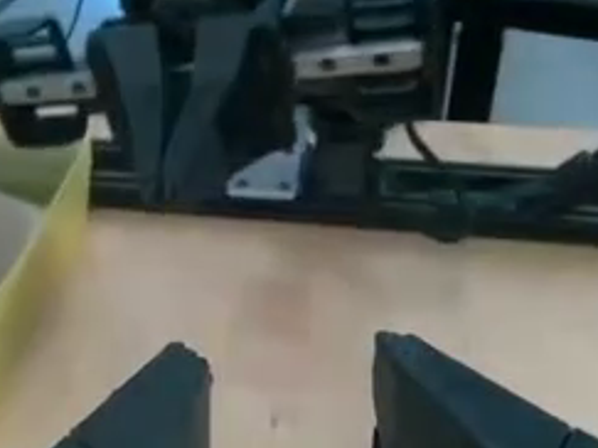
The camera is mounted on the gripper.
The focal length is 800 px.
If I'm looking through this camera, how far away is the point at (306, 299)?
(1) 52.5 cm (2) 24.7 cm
1
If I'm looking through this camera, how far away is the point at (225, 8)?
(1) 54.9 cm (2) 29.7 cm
2
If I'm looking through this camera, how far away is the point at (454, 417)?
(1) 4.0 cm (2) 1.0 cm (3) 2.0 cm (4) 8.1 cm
4
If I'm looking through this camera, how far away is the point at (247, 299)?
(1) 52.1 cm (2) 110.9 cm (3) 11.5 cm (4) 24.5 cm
1
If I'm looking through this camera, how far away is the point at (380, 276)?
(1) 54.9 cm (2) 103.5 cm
1
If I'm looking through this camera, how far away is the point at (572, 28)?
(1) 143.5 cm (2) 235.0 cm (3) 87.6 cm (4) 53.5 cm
3
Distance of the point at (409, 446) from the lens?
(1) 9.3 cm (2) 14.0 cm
1
